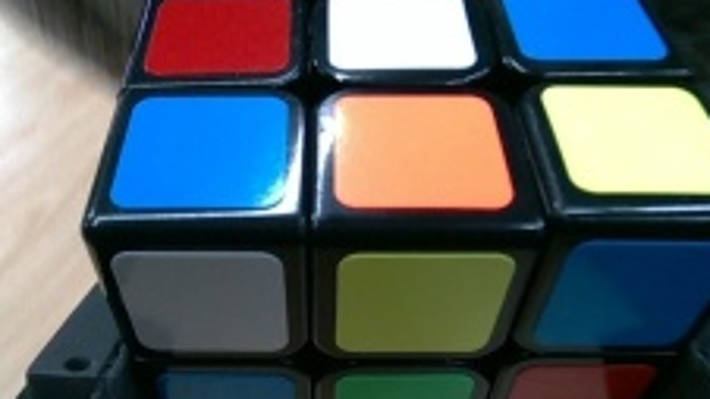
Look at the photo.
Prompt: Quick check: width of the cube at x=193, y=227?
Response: 2.0 centimetres

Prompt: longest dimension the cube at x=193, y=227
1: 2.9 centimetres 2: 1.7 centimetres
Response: 1: 2.9 centimetres

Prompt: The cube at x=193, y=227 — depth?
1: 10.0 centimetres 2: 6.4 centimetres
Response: 2: 6.4 centimetres

